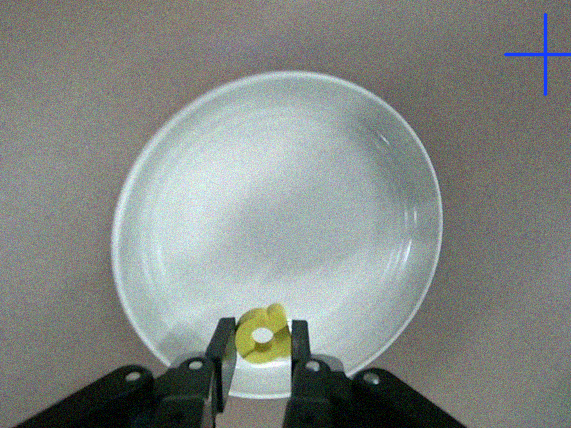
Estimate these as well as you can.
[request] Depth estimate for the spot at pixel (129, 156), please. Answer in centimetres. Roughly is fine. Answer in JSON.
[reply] {"answer_cm": 19}
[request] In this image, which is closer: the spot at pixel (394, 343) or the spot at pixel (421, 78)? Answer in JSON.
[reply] {"answer": "spot at pixel (421, 78)"}
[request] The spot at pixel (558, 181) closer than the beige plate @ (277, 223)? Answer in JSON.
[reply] {"answer": false}
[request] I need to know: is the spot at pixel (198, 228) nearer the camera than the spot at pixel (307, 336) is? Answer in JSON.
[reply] {"answer": false}
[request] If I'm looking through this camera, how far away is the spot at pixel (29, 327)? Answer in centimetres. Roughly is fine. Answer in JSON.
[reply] {"answer_cm": 20}
